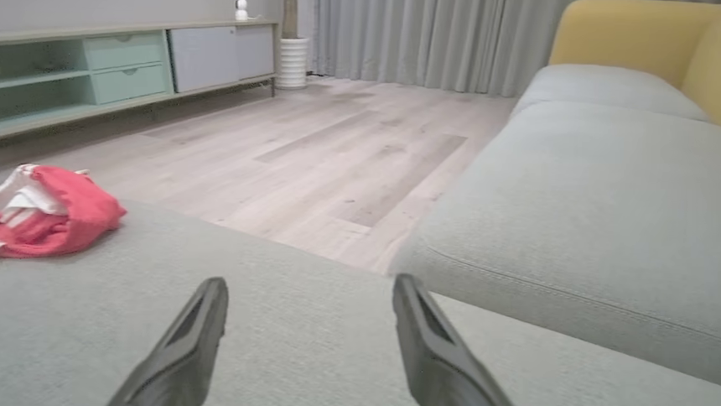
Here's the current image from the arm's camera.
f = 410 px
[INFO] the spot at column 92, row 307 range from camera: 0.31 metres
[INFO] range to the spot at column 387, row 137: 2.24 metres
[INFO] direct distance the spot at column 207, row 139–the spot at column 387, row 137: 0.92 metres
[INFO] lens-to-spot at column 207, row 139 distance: 2.06 metres
